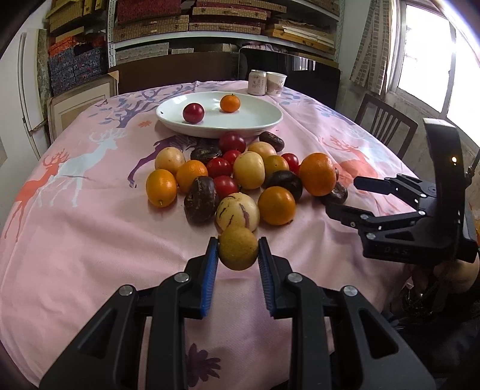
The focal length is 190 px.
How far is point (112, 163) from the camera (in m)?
0.238
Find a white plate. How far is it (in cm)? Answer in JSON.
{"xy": [257, 115], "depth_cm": 38.6}
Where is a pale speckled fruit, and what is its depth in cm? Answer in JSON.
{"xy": [239, 244], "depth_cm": 10.9}
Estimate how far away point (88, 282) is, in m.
0.110
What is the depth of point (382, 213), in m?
0.199
